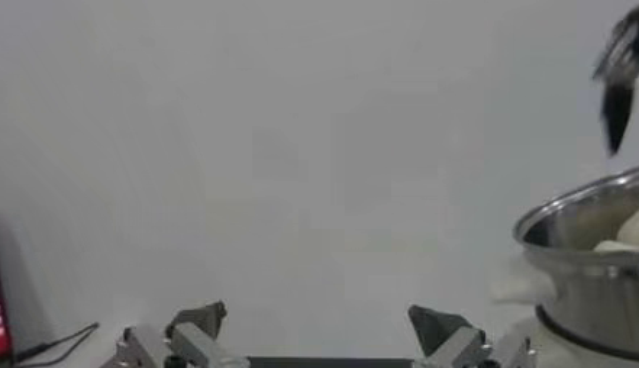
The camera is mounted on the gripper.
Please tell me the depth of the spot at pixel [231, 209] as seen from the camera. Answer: roughly 708 mm
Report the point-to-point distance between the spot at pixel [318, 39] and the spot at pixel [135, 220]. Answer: roughly 385 mm
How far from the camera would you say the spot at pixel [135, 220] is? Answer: roughly 720 mm
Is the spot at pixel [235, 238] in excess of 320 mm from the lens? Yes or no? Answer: yes
